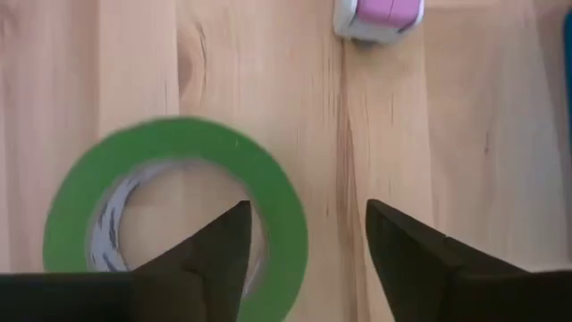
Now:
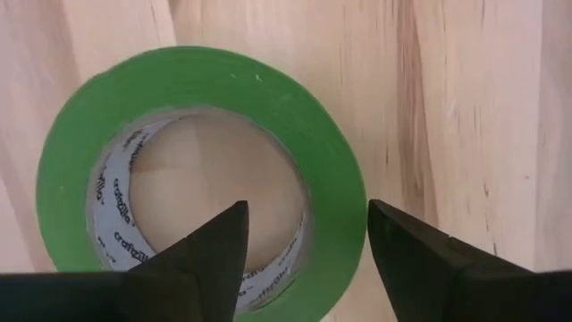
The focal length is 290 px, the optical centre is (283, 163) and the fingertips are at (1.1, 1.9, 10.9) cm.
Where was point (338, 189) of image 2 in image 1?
[288, 229]
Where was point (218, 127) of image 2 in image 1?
[201, 176]
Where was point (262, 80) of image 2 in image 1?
[239, 144]
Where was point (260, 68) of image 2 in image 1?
[239, 135]
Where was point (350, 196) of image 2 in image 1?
[298, 238]
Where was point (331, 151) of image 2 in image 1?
[284, 199]
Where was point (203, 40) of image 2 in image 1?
[199, 114]
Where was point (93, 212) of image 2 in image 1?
[93, 233]
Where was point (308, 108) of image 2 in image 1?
[270, 166]
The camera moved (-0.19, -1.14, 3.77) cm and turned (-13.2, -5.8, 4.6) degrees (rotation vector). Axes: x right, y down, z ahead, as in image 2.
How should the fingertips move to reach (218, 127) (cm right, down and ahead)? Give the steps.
In image 1: (201, 176)
Lens distortion: small, but the point shifts too little to triangulate reliably
Estimated depth ~ 11.9 cm
Right of the camera = (x - centre x) * depth / focal length = (218 - 283) * 11.9 / 290 = -2.7 cm
Down from the camera = (y - centre y) * depth / focal length = (127 - 163) * 11.9 / 290 = -1.5 cm
From the fingertips = (right, down, depth) - fingertips = (-2.7, -1.5, 11.9) - (1.1, 1.9, 10.9) = (-3.8, -3.4, 1.0) cm
Would the fingertips close on that exact spot? no
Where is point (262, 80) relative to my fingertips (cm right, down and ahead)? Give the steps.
In image 1: (239, 144)
Lens distortion: small
Without the rotation = (239, 144) rotated by (13.2, 5.8, -4.6) degrees = (263, 78)
Disparity in y = 78 - 80 = -2 px, too small to triangulate
Estimated depth ~ 9.1 cm
Right of the camera = (x - centre x) * depth / focal length = (262 - 283) * 9.1 / 290 = -0.7 cm
Down from the camera = (y - centre y) * depth / focal length = (80 - 163) * 9.1 / 290 = -2.6 cm
From the fingertips = (right, down, depth) - fingertips = (-0.7, -2.6, 9.1) - (1.1, 1.9, 10.9) = (-1.8, -4.5, -1.8) cm
Would the fingertips close on that exact spot? no
